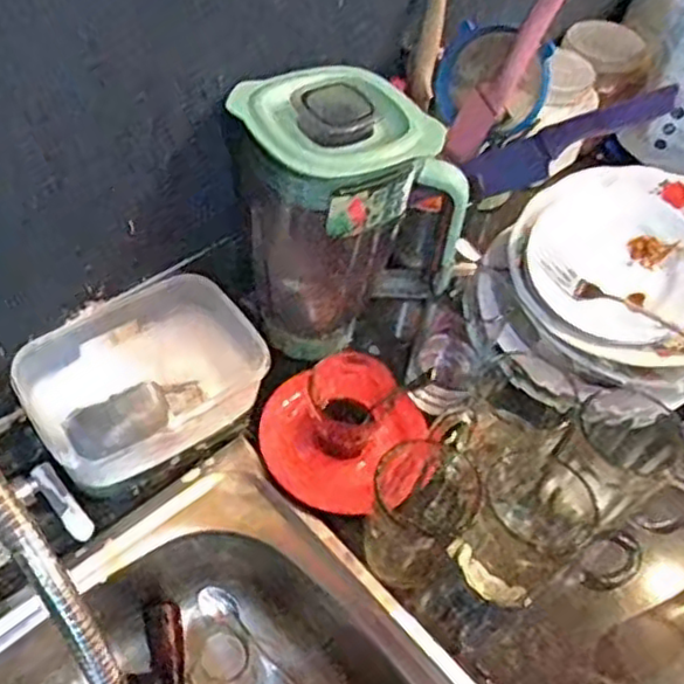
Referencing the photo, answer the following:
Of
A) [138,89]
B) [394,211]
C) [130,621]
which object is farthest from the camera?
[130,621]

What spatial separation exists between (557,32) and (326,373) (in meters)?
0.610

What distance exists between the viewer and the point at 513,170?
79.9cm

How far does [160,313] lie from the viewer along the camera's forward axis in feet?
2.315

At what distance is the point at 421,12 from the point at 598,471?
0.428 m

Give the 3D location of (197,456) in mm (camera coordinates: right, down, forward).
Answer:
(-128, 100, 671)

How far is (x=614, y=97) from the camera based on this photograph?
3.160ft

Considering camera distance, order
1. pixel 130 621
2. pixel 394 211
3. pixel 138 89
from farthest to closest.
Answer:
pixel 130 621 > pixel 394 211 > pixel 138 89

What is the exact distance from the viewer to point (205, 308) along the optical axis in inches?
27.76

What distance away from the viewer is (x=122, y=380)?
2.265ft

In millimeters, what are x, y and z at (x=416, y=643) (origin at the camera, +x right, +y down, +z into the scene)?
(54, 229, 607)

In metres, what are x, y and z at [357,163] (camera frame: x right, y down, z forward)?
(0.009, -0.132, 0.575)

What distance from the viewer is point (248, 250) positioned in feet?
2.289

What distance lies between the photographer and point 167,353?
70.2 centimetres

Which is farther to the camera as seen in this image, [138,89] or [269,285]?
[269,285]

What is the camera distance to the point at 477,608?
0.636 m

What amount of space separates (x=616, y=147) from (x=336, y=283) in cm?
49.8

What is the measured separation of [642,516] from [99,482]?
452 mm

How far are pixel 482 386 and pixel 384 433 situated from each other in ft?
0.330

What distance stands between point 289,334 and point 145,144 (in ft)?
0.770

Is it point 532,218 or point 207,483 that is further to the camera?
point 532,218

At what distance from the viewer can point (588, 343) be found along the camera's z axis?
692mm
